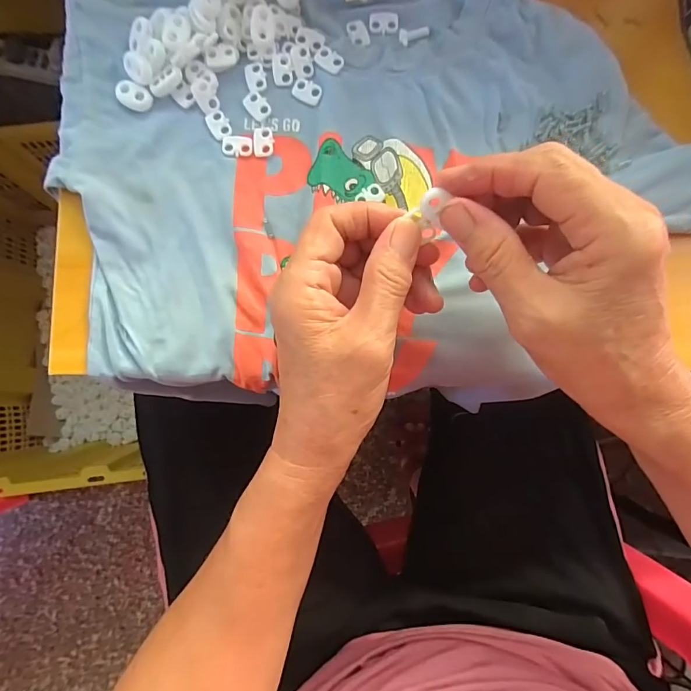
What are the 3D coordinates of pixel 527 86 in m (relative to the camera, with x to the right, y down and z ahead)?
(0.116, -0.165, 0.278)

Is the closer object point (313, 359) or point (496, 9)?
point (313, 359)

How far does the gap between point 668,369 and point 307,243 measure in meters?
0.164

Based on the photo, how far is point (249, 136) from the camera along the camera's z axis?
275 mm

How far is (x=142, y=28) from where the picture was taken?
269mm

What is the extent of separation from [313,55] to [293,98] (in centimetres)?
3.1

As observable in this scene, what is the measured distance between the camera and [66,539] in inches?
29.73

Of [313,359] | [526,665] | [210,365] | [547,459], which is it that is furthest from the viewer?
[547,459]

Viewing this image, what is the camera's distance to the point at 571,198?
16.8 centimetres

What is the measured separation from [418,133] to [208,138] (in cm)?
13.2

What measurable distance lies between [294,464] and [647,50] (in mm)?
350

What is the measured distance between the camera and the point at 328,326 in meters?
0.199

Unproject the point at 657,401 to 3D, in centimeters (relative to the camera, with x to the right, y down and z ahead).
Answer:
(13.2, 2.4, 18.4)

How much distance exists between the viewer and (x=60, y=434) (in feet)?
2.496

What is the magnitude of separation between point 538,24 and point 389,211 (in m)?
0.186

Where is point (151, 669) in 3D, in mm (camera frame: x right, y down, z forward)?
(-104, 174, 234)

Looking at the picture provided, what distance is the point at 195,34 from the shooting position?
265mm

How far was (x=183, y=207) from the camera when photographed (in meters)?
0.268

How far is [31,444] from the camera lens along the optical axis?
0.719 metres

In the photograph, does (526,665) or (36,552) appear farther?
(36,552)

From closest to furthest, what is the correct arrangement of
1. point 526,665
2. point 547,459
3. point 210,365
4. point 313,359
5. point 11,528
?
point 313,359
point 210,365
point 526,665
point 547,459
point 11,528

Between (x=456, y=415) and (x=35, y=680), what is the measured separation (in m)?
0.860
